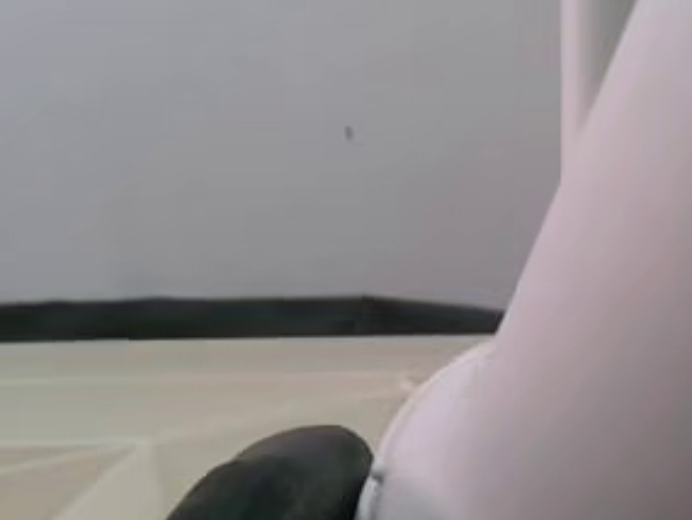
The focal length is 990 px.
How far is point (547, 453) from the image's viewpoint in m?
0.056

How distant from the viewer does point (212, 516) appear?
70 millimetres

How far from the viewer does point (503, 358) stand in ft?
0.200

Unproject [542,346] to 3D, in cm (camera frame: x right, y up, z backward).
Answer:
(1.2, -0.5, -5.8)

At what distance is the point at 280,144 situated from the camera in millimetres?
663

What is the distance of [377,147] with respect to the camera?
63.9cm

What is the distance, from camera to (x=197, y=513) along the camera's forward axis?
0.071 meters

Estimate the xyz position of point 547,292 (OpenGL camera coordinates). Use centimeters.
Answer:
(1.2, -0.2, -5.9)

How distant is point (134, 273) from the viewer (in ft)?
2.355

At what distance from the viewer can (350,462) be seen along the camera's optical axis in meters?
0.081

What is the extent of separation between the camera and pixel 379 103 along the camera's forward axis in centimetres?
63.3

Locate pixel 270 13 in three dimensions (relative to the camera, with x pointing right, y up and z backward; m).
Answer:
(-0.044, 0.153, -0.647)
